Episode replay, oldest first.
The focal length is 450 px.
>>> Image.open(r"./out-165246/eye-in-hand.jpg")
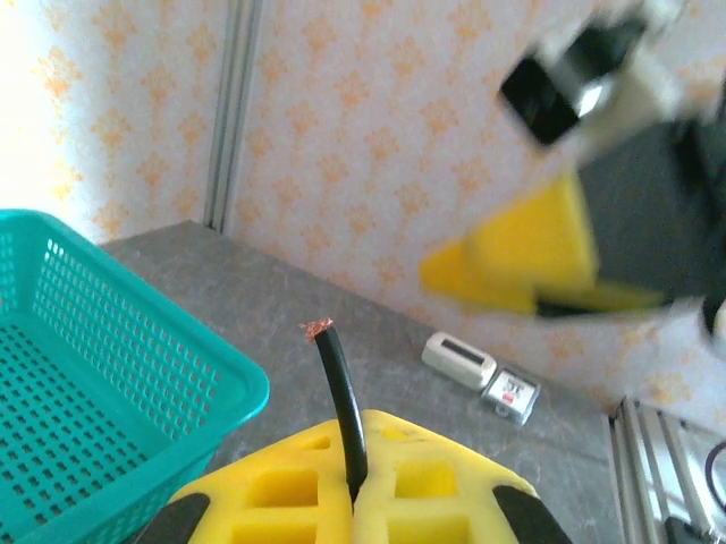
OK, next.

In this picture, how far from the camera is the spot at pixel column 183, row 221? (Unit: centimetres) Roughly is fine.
Approximately 77 centimetres.
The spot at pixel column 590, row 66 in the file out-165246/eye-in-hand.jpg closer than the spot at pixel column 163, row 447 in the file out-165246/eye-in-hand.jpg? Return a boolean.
True
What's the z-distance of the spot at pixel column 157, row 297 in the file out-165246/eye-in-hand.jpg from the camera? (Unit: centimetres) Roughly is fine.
Approximately 37 centimetres.
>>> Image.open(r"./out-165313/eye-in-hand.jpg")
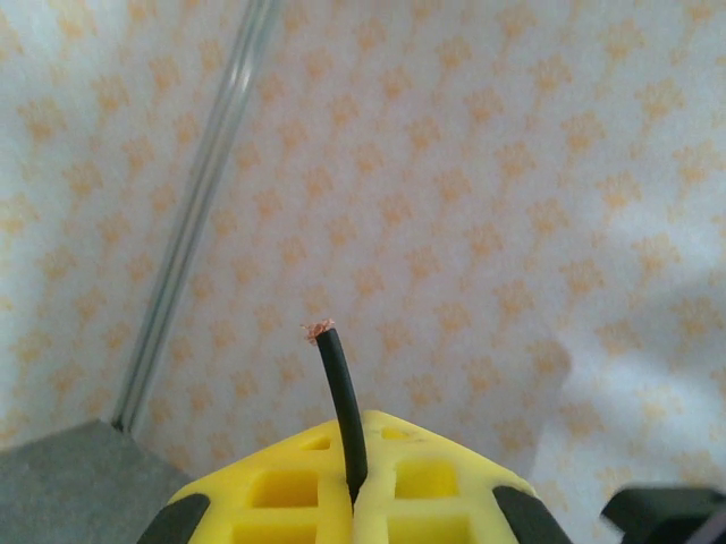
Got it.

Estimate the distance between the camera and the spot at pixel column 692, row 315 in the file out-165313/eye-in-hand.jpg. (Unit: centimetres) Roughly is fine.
Approximately 57 centimetres.
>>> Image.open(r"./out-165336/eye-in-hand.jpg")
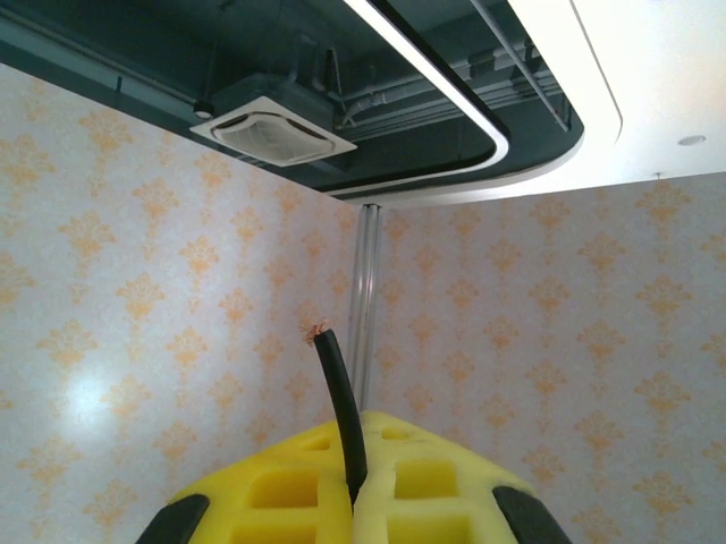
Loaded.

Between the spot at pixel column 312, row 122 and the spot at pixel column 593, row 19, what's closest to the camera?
The spot at pixel column 593, row 19.
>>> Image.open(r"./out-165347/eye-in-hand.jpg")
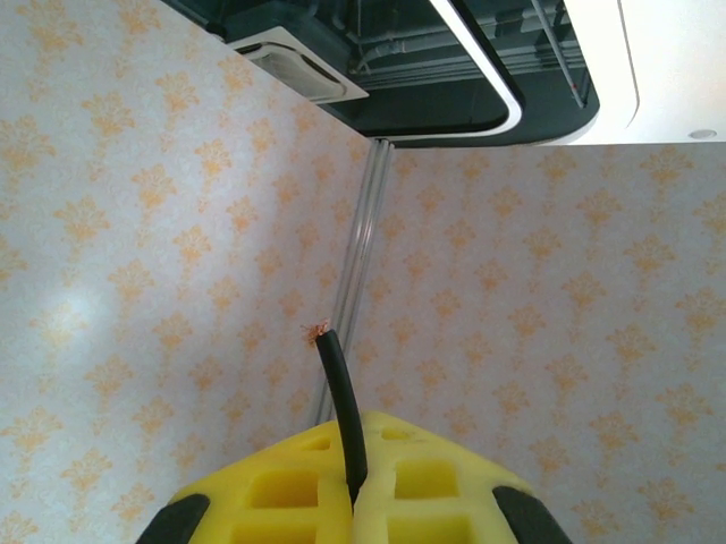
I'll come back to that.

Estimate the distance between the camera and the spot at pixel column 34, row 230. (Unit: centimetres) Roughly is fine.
Approximately 47 centimetres.
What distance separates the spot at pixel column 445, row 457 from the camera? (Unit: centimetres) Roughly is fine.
Approximately 7 centimetres.
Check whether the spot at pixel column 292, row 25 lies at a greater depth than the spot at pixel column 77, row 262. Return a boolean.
True
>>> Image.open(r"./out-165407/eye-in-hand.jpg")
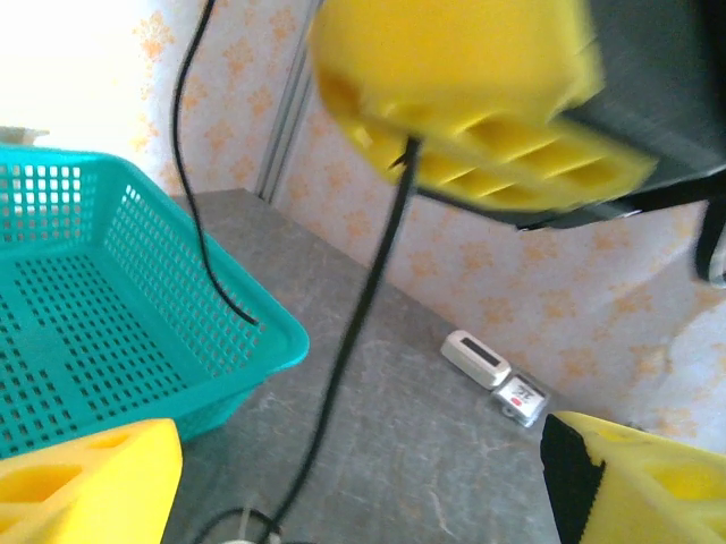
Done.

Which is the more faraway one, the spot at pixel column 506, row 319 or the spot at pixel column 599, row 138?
The spot at pixel column 506, row 319.
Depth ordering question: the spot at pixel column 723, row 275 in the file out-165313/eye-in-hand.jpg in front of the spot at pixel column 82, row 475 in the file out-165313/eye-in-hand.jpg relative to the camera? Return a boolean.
True
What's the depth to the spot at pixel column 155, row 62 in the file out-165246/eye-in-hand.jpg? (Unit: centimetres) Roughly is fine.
Approximately 60 centimetres.
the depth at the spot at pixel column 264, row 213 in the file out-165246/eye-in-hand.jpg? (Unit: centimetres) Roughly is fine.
Approximately 80 centimetres.
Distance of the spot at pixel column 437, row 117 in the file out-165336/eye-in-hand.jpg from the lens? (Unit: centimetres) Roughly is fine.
Approximately 333 centimetres.
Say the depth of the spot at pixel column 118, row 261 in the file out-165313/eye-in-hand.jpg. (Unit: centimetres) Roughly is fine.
Approximately 70 centimetres.
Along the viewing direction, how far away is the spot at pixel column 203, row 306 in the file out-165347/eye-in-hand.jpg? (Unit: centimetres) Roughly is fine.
Approximately 65 centimetres.
